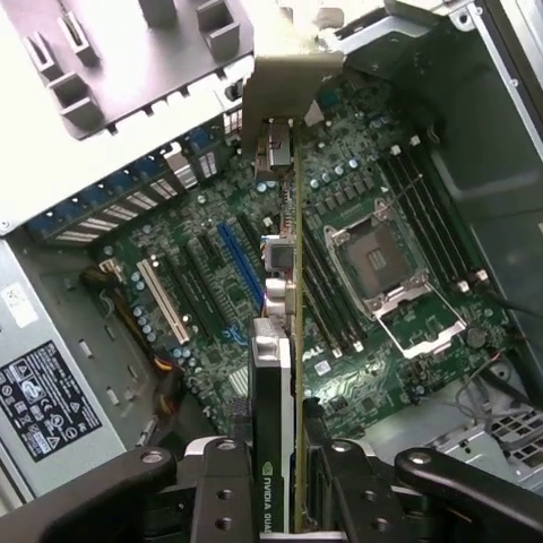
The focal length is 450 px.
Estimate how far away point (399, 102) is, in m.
0.422
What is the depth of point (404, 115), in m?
0.423
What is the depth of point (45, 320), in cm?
28.0
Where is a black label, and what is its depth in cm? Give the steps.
Pixel: (43, 402)
Endpoints: (18, 359), (67, 444)
Span in the image = √((67 - 18)² + (444 - 359)²) = 98 px
Actual span ≈ 6.3 cm
Distance = focal length · actual span / span in the image = 450 · 6.3 / 98 = 28.9 cm
